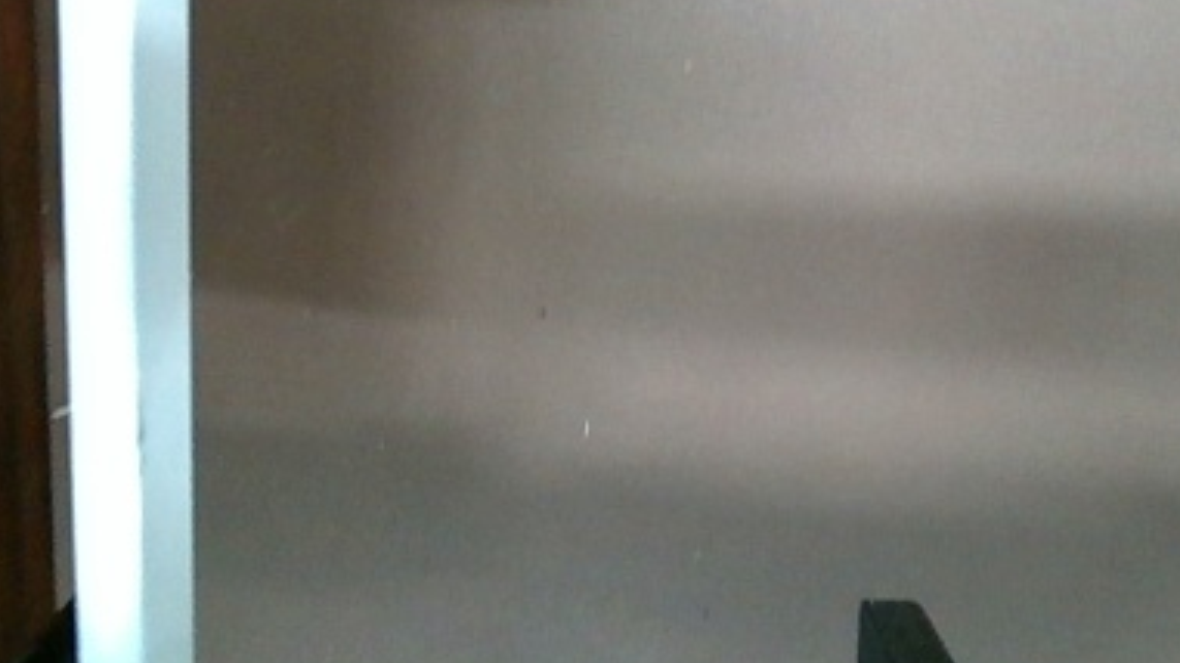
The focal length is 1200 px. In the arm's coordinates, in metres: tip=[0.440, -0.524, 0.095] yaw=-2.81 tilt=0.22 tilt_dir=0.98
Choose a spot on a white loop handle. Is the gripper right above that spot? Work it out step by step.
White loop handle: at (109, 193)
Spot straight below the gripper: (617, 351)
Offset right in the image ≈ -0.023 m
Offset up in the image ≈ 0.071 m
Image right, in the arm's axes = (cos(yaw), sin(yaw)) = (cos(-2.81), sin(-2.81)) = (-0.946, -0.326)
Image up, in the arm's axes = (-sin(yaw), cos(yaw)) = (0.326, -0.946)
Move = offset right × image right + offset up × image up = -0.023 × (-0.946, -0.326) + 0.071 × (0.326, -0.946) = (0.045, -0.060) m
New position = tip + move = (0.440, -0.524) + (0.045, -0.060) = (0.485, -0.584) m
Length of the move = √(0.045² + (-0.060)²) = 0.075 m
Lined up (within 0.02 m)? 0.075 ≥ 0.02, so no
